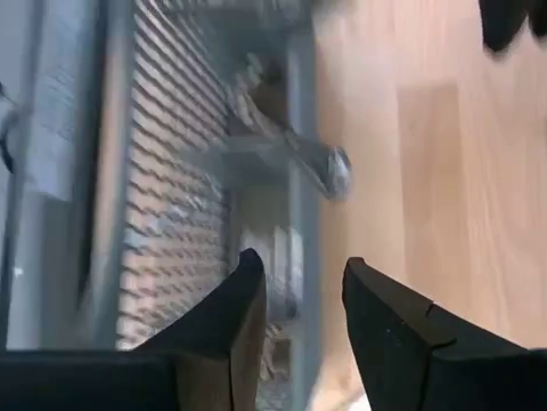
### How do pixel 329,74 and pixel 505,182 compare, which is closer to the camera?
pixel 505,182

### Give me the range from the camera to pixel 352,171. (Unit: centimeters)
31.7

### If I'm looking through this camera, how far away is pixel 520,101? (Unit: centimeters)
28.8

